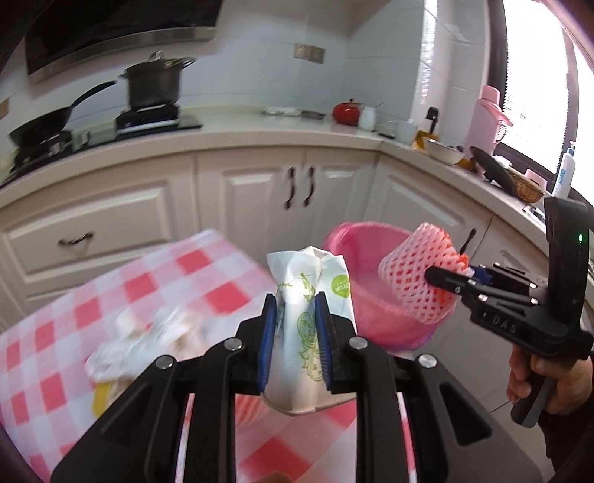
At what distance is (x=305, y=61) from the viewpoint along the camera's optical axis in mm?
902

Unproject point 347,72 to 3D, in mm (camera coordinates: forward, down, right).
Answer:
(988, -955, 286)

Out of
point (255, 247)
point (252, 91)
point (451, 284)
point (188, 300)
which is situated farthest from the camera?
point (252, 91)

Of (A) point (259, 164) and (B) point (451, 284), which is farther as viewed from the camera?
(A) point (259, 164)

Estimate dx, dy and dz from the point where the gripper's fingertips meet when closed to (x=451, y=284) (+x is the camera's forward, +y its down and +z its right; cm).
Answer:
(2.8, -0.1, 13.1)

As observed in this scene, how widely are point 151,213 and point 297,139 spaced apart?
0.414 metres

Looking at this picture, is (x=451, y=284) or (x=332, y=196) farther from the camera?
(x=332, y=196)

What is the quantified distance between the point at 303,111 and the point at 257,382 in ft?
3.954

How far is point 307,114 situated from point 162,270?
1.006 meters

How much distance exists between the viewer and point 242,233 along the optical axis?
2.185 ft

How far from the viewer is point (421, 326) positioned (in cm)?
27.3

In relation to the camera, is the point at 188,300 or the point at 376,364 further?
the point at 188,300

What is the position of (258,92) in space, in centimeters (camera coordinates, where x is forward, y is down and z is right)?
(91.6, -73.1, -18.1)

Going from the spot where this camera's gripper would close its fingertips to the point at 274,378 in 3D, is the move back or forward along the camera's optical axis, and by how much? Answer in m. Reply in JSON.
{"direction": "back", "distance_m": 0.029}

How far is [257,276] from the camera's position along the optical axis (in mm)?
386

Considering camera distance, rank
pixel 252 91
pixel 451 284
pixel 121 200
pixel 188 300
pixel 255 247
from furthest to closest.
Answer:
pixel 252 91 → pixel 255 247 → pixel 121 200 → pixel 188 300 → pixel 451 284

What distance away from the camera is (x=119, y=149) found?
342 millimetres

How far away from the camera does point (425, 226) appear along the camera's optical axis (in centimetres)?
19.8

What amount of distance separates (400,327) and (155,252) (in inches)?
17.69

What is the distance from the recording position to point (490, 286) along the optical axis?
0.517 ft

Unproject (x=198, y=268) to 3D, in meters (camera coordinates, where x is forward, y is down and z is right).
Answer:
(0.380, 0.043, -0.173)

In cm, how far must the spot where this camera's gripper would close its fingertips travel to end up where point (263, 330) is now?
4.4

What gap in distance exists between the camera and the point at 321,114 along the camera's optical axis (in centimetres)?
102.4

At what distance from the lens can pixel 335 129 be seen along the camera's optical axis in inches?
26.69

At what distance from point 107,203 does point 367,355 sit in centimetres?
60.3

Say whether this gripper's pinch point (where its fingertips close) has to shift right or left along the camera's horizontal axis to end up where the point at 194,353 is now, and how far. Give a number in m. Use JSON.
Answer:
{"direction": "left", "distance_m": 0.092}

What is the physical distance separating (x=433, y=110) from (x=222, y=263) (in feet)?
2.939
